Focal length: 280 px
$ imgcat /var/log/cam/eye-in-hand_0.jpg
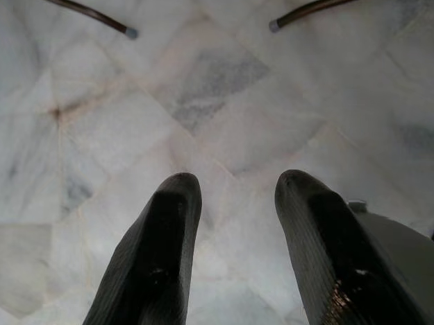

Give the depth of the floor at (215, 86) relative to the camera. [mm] 714 millimetres.
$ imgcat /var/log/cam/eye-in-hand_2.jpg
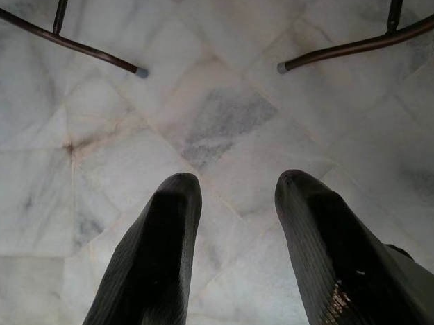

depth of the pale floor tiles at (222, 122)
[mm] 727 millimetres.
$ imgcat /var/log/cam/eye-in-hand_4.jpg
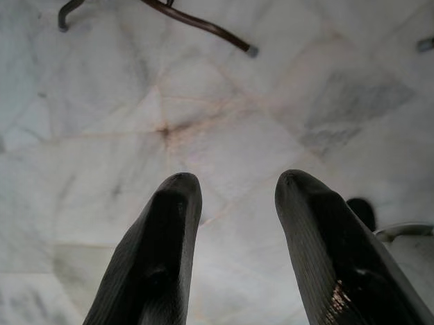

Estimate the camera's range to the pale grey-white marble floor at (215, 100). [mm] 756 millimetres.
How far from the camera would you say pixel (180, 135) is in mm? 775 millimetres.
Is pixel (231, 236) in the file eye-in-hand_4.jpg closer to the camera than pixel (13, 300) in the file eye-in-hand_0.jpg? Yes.
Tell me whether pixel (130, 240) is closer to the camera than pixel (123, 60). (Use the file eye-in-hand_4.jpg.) Yes.
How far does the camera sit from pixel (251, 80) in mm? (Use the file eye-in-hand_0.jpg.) 694 millimetres.
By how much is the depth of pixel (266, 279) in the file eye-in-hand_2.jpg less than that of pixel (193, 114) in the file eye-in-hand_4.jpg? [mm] 113 millimetres.
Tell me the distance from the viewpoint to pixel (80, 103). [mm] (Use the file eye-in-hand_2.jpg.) 852 millimetres.
